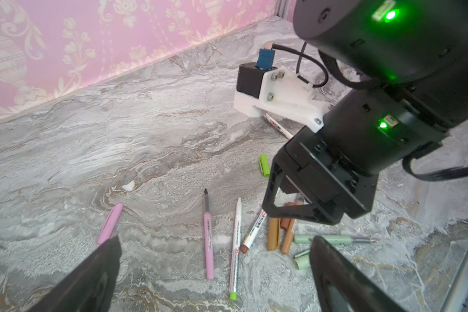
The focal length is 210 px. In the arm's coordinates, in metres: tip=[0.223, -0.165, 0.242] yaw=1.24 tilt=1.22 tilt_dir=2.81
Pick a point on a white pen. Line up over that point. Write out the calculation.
White pen: at (236, 237)
Spot straight below the gripper: (212, 307)
Gap right in the picture ≈ 0.036 m
Gap up in the picture ≈ 0.074 m
Picture right, in the arm's axes = (cos(yaw), sin(yaw)) = (cos(1.24), sin(1.24)) = (0.325, 0.946)
Picture up, in the arm's axes = (-sin(yaw), cos(yaw)) = (-0.946, 0.325)
Move = gap right * picture right + gap up * picture up = 0.036 * (0.325, 0.946) + 0.074 * (-0.946, 0.325) = (-0.058, 0.058) m
New position = tip + move = (0.223, -0.165) + (-0.058, 0.058) = (0.165, -0.107) m
Length of the move = sqrt((-0.058)^2 + 0.058^2) = 0.082 m
Lined up to begin with (within 0.02 m)? 0.082 >= 0.02, so no
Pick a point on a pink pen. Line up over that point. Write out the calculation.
Pink pen: at (208, 219)
Spot straight below the gripper: (212, 307)
Gap right in the picture ≈ -0.007 m
Gap up in the picture ≈ 0.098 m
Picture right, in the arm's axes = (cos(yaw), sin(yaw)) = (cos(1.24), sin(1.24)) = (0.325, 0.946)
Picture up, in the arm's axes = (-sin(yaw), cos(yaw)) = (-0.946, 0.325)
Move = gap right * picture right + gap up * picture up = -0.007 * (0.325, 0.946) + 0.098 * (-0.946, 0.325) = (-0.095, 0.025) m
New position = tip + move = (0.223, -0.165) + (-0.095, 0.025) = (0.128, -0.140) m
Length of the move = sqrt((-0.095)^2 + 0.025^2) = 0.098 m
Lined up to begin with (within 0.02 m)? 0.098 >= 0.02, so no
